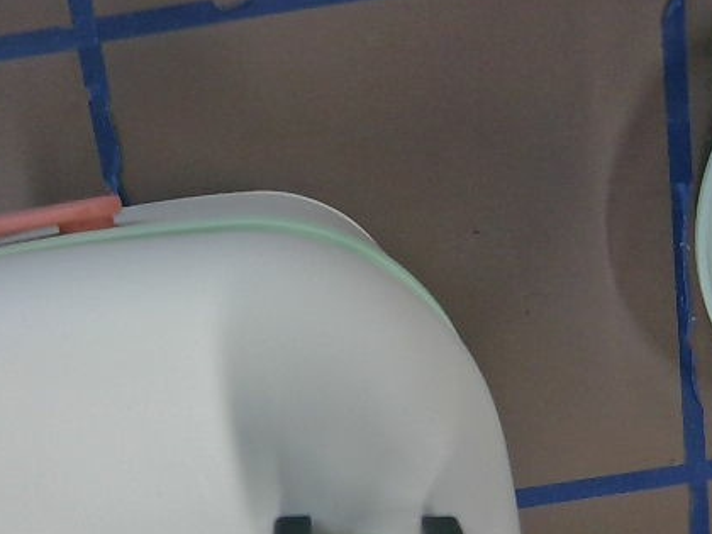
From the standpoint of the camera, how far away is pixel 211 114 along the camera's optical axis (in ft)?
1.083

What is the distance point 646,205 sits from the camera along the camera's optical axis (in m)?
0.351

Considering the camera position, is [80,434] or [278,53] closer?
[80,434]

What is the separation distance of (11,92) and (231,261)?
0.198m

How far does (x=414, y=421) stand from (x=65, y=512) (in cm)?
8.5

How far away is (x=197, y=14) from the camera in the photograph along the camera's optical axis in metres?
0.322

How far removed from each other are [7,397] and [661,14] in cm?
29.5

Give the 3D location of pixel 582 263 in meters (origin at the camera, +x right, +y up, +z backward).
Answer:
(0.100, 0.001, -0.354)

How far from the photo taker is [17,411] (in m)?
0.176

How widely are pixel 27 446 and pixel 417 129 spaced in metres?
0.215

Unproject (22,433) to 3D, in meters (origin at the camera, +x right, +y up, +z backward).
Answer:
(-0.077, -0.038, -0.177)

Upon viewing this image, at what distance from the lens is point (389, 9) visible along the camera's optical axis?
1.075 feet

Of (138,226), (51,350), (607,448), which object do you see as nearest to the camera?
(51,350)

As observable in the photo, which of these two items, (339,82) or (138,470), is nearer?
(138,470)

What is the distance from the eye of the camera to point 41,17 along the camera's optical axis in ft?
1.043

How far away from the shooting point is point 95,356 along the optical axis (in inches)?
6.89

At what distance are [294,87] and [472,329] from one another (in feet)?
0.435

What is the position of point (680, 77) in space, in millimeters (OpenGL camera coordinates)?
(138, 81, -341)

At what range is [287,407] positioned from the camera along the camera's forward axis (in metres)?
0.177

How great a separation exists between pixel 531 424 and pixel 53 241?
0.247 meters

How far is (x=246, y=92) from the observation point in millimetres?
329

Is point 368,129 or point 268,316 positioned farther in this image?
point 368,129

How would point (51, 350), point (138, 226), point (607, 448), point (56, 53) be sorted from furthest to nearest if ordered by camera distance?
point (607, 448) → point (56, 53) → point (138, 226) → point (51, 350)
